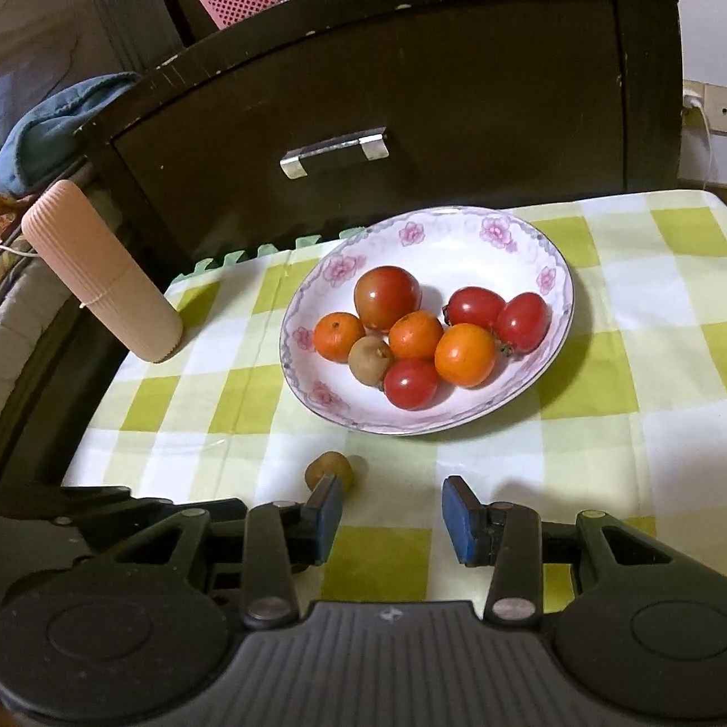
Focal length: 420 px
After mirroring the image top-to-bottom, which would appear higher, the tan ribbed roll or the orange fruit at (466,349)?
the orange fruit
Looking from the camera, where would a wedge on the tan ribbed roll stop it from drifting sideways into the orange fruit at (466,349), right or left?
right
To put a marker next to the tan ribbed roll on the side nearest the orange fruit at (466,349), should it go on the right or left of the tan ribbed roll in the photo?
right
